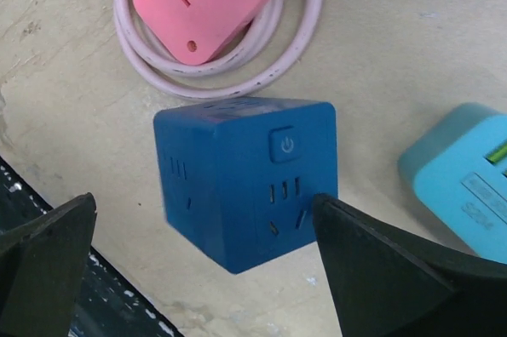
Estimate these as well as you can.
A mislabeled point sits on the blue cube plug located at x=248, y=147 although it was supposed to mark the teal power strip. Is the mistake an offset to the right or left?
a: left b: right
a
Should a rope on the teal power strip be pulled leftwards to centre it in the frame?
a: no b: yes
b
